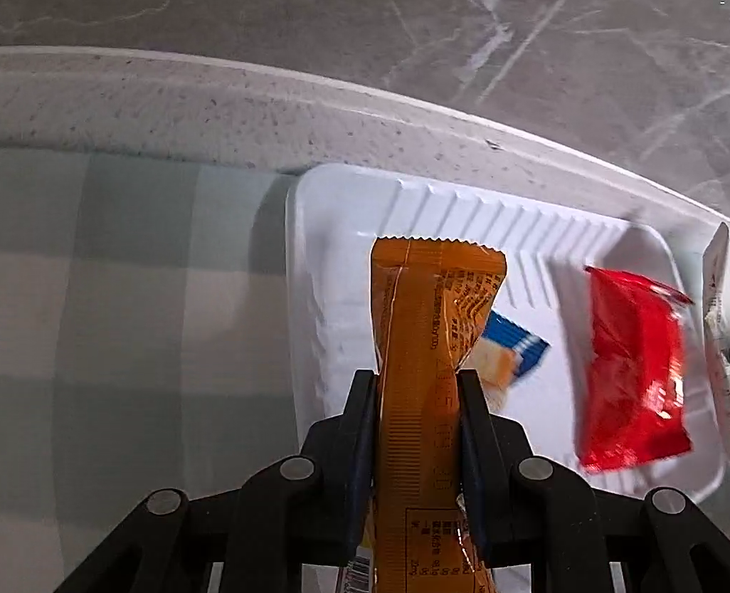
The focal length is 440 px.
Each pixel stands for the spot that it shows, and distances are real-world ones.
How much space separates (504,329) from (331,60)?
5.52 inches

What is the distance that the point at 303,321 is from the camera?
0.515 feet

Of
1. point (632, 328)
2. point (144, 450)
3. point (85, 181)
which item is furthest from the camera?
point (632, 328)

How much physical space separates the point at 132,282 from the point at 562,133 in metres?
0.224

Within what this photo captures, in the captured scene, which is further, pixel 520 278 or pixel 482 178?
pixel 520 278

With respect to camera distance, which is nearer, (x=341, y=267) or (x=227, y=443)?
(x=227, y=443)

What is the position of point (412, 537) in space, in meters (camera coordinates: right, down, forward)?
(0.009, 0.056, 0.090)

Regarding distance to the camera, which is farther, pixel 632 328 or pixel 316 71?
pixel 632 328

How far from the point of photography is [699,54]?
0.147 metres

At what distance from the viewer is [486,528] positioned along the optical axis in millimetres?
70

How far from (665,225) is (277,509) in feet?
1.110

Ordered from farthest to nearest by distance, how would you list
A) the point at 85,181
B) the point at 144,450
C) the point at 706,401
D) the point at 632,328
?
the point at 706,401
the point at 632,328
the point at 85,181
the point at 144,450

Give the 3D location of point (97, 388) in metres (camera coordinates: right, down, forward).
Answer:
(-0.104, 0.036, 0.144)

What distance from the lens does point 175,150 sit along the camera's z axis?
179 millimetres

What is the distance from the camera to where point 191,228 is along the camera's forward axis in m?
0.182

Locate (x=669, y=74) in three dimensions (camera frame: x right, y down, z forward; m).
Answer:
(0.152, -0.113, 0.163)

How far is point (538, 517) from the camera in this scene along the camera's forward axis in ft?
0.229

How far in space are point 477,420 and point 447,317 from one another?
30 mm

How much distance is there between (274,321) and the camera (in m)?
0.183

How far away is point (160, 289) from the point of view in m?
0.169

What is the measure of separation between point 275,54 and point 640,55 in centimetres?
16.7

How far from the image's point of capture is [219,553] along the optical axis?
7.0 cm

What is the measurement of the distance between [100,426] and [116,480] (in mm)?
21
